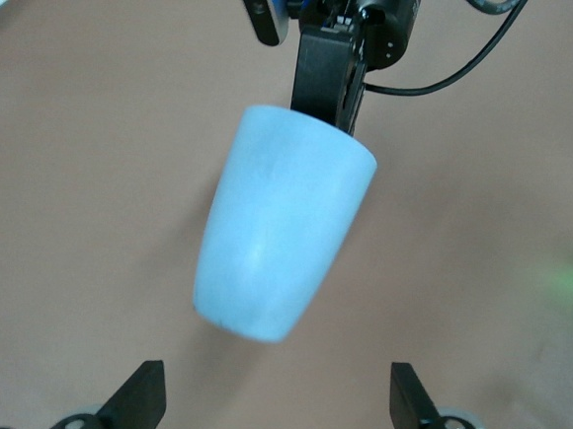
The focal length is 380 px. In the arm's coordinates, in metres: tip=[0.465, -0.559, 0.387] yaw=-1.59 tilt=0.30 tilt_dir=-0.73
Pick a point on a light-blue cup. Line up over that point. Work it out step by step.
Light-blue cup: at (294, 181)
Going straight down, the gripper lands at: (241, 322)
Gap right in the picture ≈ 0.014 m
Gap up in the picture ≈ 0.099 m
Picture right, in the arm's axes = (cos(yaw), sin(yaw)) = (cos(-1.59), sin(-1.59)) = (-0.019, -1.000)
Picture up, in the arm's axes = (-sin(yaw), cos(yaw)) = (1.000, -0.019)
Move = gap right × picture right + gap up × picture up = 0.014 × (-0.019, -1.000) + 0.099 × (1.000, -0.019) = (0.099, -0.016) m
New position = tip + move = (0.465, -0.559) + (0.099, -0.016) = (0.564, -0.575) m
Distance to move = √(0.099² + (-0.016)²) = 0.100 m
Lined up to begin with (within 0.02 m)? 0.100 ≥ 0.02, so no
